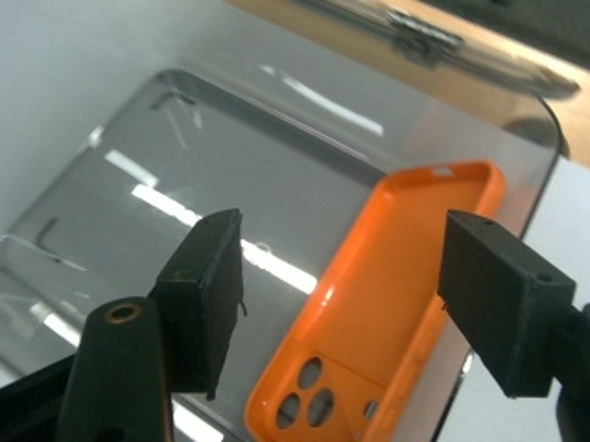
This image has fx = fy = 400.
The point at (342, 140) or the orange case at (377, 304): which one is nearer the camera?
the orange case at (377, 304)
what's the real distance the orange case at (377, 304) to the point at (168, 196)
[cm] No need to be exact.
14 cm
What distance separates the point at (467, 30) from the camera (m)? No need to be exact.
0.30 m
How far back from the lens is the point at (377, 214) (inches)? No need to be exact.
9 in
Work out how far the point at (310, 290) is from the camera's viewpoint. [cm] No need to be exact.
22 cm
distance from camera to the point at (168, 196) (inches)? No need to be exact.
9 in
